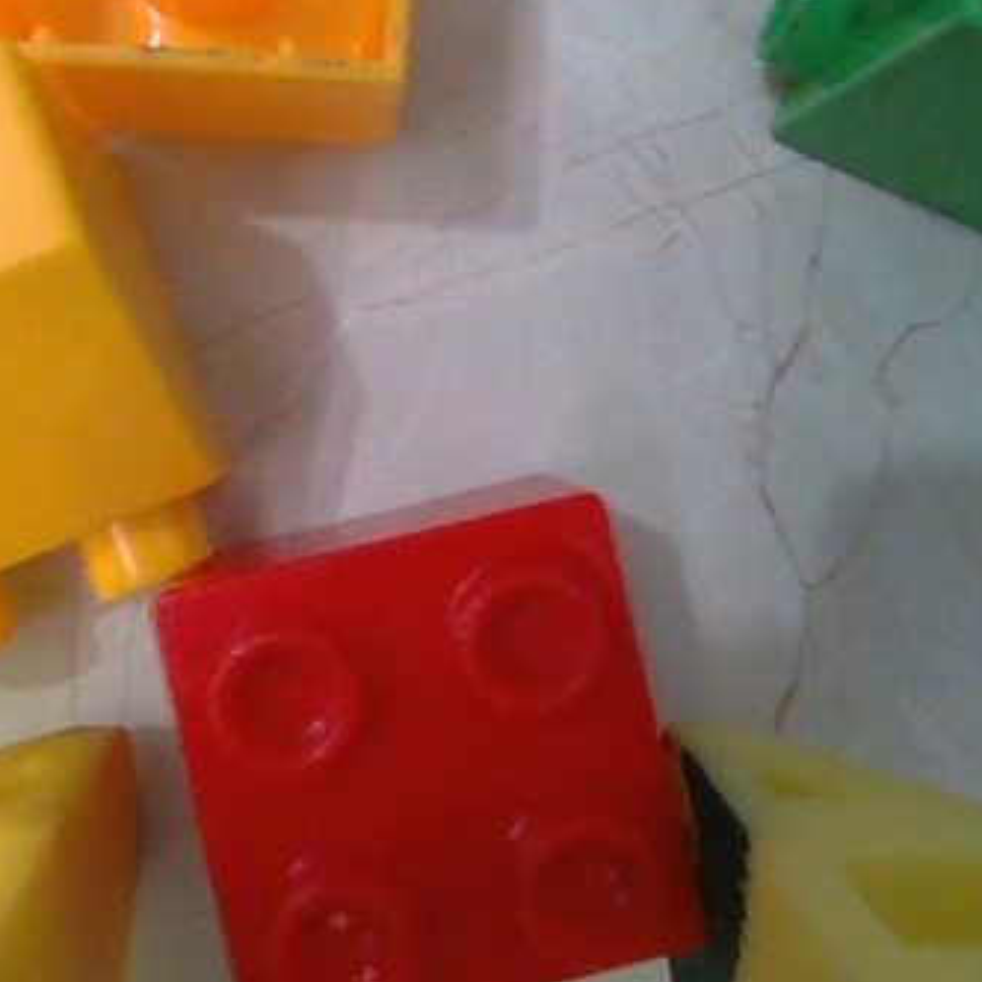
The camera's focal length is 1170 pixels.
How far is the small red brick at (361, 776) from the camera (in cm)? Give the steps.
Physical span ≈ 3.1 cm
Edge pixels: (196, 817), (656, 704)
Span in the image = √((656 - 196)² + (817 - 704)²) = 474 px
Depth = focal length · physical span / span in the image = 1170 · 3.1 / 474 = 7.7 cm
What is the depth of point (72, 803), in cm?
7.7
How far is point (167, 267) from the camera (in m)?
0.10
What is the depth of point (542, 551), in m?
0.08
